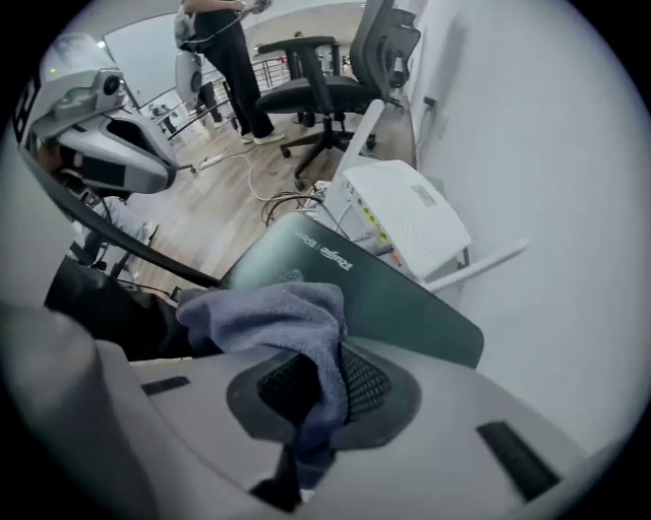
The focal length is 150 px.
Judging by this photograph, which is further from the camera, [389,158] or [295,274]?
[389,158]

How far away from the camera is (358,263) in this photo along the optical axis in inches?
5.18

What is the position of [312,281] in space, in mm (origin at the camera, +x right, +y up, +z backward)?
(-14, -19, -127)

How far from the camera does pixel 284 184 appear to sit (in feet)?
2.73

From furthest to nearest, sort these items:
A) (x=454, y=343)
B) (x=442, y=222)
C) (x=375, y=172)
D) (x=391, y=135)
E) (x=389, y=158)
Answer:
1. (x=391, y=135)
2. (x=389, y=158)
3. (x=375, y=172)
4. (x=442, y=222)
5. (x=454, y=343)

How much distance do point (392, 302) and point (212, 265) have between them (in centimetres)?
81.7

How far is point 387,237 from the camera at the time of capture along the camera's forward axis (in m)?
0.17

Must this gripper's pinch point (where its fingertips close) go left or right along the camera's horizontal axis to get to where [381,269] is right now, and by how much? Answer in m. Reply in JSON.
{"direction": "right", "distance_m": 0.053}

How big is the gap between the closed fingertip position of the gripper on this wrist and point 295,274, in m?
0.05

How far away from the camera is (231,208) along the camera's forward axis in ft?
2.59

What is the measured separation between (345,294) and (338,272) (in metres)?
0.02

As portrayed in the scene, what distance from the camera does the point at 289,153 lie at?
94.1 cm

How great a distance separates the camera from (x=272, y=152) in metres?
1.01

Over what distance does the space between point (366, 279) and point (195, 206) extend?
4.111 ft

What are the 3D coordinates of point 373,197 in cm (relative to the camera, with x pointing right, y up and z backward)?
(5.6, 7.8, -18.1)

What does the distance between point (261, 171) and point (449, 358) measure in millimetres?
1209

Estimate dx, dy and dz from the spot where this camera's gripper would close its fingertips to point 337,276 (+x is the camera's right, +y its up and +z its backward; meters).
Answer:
(0.014, 0.038, -0.021)

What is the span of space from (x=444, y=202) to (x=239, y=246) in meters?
0.78

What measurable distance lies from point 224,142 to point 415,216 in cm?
201.5

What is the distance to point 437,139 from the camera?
1.399ft

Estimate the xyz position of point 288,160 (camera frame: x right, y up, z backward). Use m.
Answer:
(-0.281, 0.682, -0.938)

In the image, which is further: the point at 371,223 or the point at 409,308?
the point at 371,223

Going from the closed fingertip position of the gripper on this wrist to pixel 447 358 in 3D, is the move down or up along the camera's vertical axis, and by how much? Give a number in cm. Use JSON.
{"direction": "down", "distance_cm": 3.1}

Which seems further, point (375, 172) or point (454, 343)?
point (375, 172)

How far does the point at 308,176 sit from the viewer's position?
2.751 ft

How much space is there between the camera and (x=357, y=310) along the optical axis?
0.12m

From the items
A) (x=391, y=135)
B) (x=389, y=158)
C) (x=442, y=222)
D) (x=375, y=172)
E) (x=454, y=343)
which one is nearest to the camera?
(x=454, y=343)
